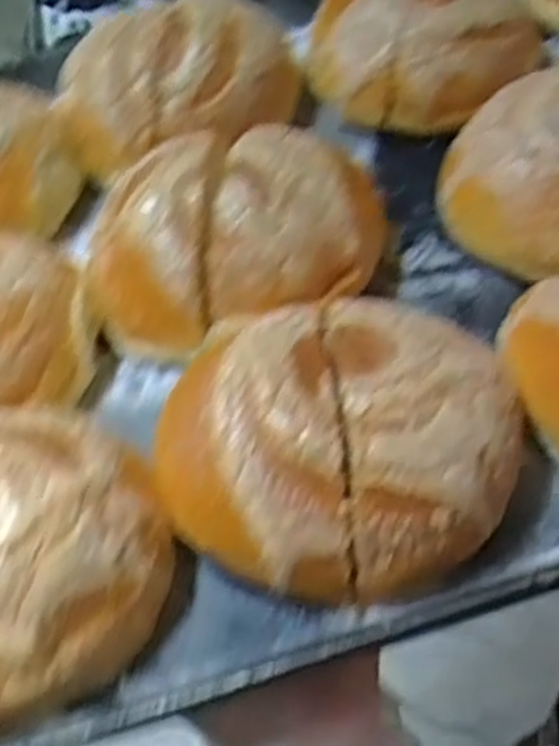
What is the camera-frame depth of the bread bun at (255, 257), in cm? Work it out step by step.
Opposite edges: (92, 242), (385, 242)
Physical size across the view ≈ 14.0 cm
Size in the image = 385 − 92 = 293 px
Focal length ≈ 860 px
Depth = focal length × physical size ÷ size in the image = 860 × 14.0 ÷ 293 = 41.1 cm
